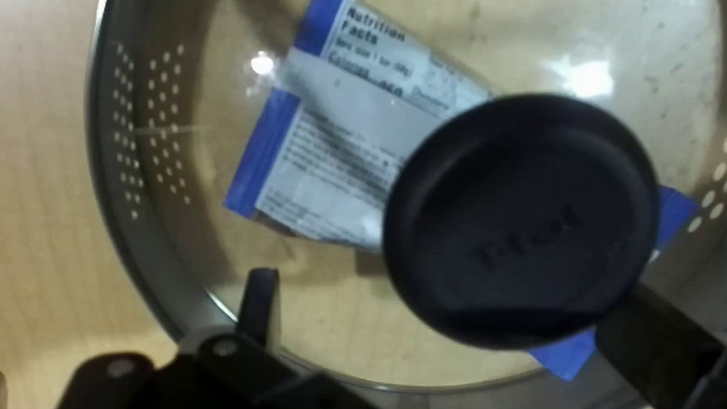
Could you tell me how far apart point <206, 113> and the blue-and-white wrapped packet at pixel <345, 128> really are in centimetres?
Close to 4.6 cm.

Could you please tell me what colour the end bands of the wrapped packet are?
The end bands of the packet are blue.

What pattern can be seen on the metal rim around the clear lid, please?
Rows of small round holes

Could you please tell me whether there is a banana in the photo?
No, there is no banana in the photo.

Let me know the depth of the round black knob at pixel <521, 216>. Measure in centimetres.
About 12.3 cm from the camera.

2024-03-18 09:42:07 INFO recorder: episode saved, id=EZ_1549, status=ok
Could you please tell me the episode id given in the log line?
EZ_1549

